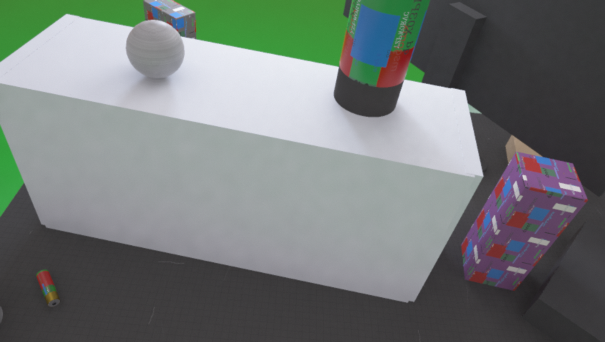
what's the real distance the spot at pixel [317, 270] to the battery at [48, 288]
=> 33.5 cm
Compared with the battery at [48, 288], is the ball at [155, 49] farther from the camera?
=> nope
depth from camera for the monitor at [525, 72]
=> 64.5 cm
